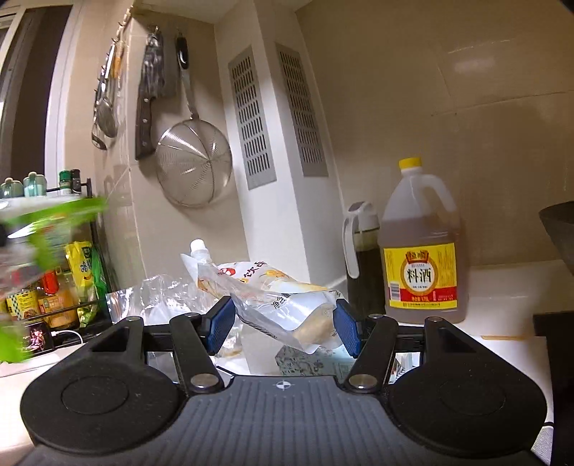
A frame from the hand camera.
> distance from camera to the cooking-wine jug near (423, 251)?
347 millimeters
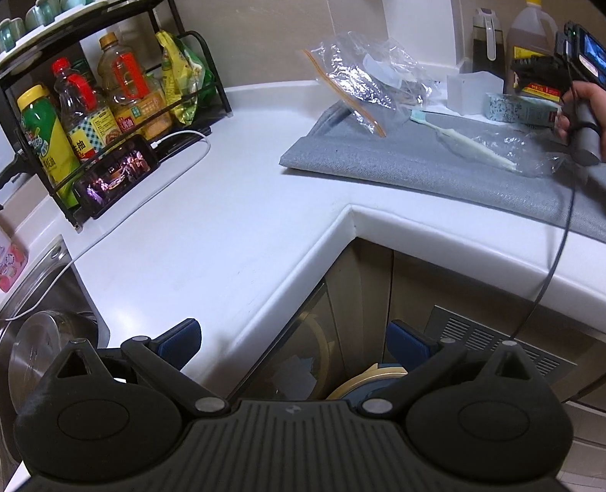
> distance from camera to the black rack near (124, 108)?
415 millimeters
